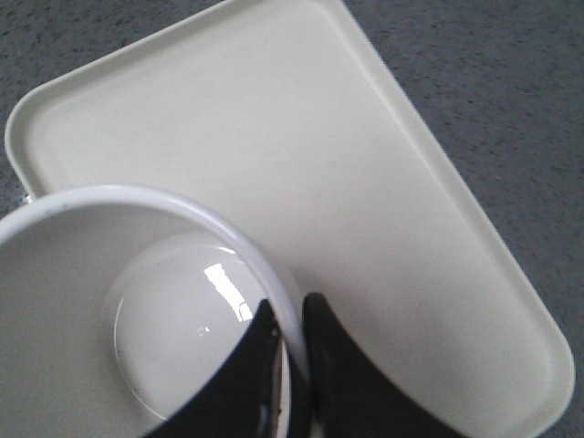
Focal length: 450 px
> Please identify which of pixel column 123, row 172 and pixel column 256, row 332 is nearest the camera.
Pretty sure it's pixel column 256, row 332.
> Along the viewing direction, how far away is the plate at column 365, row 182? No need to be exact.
28 centimetres.
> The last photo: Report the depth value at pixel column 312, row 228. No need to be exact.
27 centimetres, roughly.
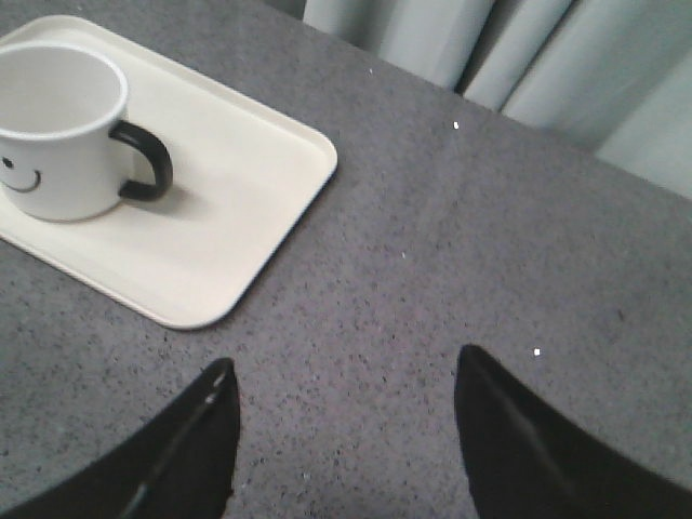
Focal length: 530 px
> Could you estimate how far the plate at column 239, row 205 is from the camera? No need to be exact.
It's roughly 41 centimetres from the lens.
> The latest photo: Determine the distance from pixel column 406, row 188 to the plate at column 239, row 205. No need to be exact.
About 15 centimetres.
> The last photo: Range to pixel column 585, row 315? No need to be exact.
Roughly 42 centimetres.
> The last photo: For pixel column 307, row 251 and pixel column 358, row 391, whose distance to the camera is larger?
Pixel column 307, row 251 is the more distant one.
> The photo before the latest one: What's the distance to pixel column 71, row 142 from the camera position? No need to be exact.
26 centimetres.
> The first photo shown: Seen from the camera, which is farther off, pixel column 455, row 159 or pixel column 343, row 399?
Pixel column 455, row 159, it's more distant.
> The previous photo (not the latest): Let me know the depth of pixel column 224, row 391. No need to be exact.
Estimated at 7 centimetres.
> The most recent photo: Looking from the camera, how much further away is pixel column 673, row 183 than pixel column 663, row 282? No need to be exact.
It's 9 centimetres farther away.
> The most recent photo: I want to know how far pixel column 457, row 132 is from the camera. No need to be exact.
It's 52 centimetres away.
